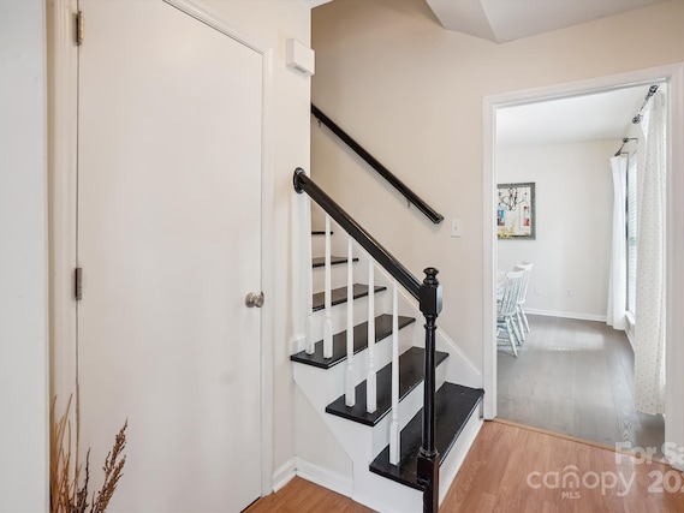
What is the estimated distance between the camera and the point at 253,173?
167cm

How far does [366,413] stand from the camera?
1696mm

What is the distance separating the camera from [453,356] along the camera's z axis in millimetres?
2458

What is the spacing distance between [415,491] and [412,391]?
0.49 m

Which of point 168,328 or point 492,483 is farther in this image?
point 492,483

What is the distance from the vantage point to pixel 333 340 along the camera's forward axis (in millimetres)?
2071

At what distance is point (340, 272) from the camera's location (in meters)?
2.50

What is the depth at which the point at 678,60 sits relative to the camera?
6.15ft

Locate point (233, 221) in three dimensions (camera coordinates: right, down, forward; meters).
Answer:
(-0.43, -0.14, 1.59)

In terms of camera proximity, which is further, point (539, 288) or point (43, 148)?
point (539, 288)

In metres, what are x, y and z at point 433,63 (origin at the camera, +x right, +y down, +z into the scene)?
(0.59, -1.26, 2.53)

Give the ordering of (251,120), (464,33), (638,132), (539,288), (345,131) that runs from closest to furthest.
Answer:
(251,120), (464,33), (345,131), (638,132), (539,288)

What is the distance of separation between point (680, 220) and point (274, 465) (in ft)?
7.45

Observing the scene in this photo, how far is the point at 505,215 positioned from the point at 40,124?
5.78m

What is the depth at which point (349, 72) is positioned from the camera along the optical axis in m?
2.89

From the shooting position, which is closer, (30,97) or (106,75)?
(30,97)

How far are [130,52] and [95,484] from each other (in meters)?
1.31

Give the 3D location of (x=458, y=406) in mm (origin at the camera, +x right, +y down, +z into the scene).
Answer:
(647, 832, 2150)

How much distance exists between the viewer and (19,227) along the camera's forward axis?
86 cm

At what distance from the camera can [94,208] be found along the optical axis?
115 centimetres

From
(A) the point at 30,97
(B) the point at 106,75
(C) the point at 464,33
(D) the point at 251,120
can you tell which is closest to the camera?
(A) the point at 30,97

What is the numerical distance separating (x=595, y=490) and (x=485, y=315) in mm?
985

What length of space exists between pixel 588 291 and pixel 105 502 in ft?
18.6
